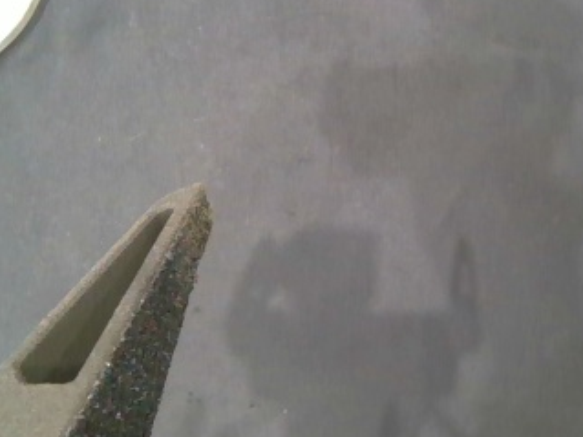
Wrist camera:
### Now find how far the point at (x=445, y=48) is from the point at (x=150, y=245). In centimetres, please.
Close to 24.8 centimeters.

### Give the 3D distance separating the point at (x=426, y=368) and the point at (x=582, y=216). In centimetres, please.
About 12.0 centimeters apart.

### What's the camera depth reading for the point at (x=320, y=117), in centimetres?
Estimated at 31.7 centimeters.

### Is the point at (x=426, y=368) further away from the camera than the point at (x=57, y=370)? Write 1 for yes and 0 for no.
1

